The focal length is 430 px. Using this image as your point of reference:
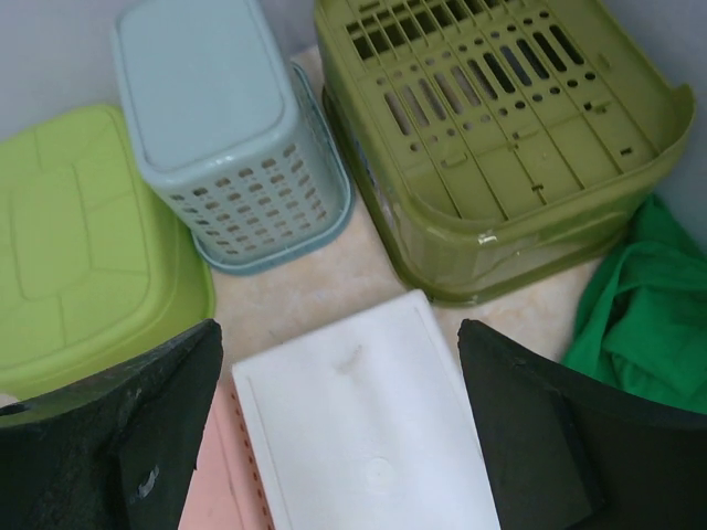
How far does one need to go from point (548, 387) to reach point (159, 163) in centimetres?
36.8

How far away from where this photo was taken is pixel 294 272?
1.665ft

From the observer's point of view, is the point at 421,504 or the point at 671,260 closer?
the point at 421,504

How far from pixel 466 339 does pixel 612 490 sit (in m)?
0.077

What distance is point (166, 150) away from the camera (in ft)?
1.224

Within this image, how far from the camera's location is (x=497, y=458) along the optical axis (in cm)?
11.3

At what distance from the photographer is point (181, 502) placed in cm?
11.3

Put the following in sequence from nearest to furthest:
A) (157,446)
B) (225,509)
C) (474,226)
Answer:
(157,446) < (474,226) < (225,509)

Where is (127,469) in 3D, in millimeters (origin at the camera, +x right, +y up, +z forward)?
(-44, -40, 84)

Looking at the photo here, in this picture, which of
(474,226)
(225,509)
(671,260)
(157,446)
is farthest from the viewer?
(671,260)

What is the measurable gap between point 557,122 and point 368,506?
348 mm

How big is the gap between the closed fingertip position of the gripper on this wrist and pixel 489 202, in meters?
0.234

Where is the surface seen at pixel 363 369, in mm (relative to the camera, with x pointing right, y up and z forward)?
(9, -88, 378)

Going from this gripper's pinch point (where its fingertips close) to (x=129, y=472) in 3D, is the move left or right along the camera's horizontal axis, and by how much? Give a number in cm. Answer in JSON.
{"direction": "left", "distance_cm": 4.0}

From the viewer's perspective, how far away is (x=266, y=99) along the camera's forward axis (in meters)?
0.375

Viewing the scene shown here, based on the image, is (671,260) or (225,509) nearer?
(225,509)

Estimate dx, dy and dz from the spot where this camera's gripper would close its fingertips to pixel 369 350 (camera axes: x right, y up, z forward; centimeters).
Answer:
(1.8, -5.2, 23.3)

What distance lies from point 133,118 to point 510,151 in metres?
0.336

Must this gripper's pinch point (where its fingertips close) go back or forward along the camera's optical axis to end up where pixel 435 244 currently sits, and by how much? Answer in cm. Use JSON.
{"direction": "forward", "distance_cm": 19.9}

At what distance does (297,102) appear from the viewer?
0.377 meters

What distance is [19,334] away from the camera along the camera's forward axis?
17.53 inches

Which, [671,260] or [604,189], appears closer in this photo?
[604,189]

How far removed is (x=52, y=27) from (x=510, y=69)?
0.495m

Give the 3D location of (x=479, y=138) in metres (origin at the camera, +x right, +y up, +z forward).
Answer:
(0.105, 0.108, 0.359)

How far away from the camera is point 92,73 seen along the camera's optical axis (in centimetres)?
54.0

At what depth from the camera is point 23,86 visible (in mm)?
523

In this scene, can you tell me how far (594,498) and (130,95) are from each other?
0.461 m
